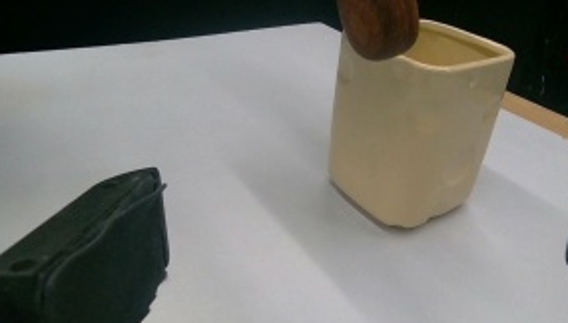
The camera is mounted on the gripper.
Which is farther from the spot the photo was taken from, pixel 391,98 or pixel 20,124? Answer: pixel 20,124
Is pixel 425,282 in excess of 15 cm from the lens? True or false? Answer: true
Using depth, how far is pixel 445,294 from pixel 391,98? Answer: 10.9 cm
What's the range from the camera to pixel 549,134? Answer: 38.8 cm
